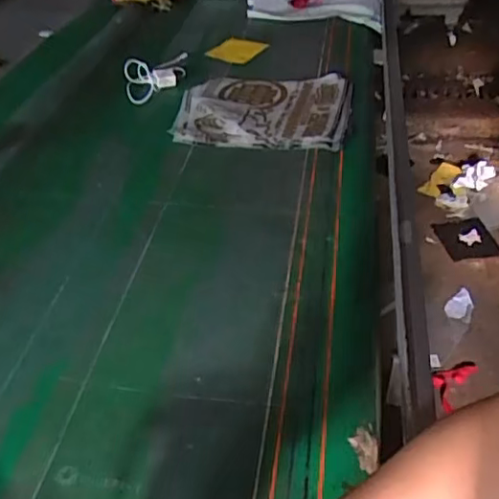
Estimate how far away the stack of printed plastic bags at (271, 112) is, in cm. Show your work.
Edge pixels: (179, 107), (351, 113)
Physical span ≈ 34.8 cm
Apparent span = √((351 - 179)² + (113 - 107)²) = 172 px
Focal length ≈ 580 px
Distance = focal length · physical span / apparent span = 580 · 34.8 / 172 = 117.3 cm
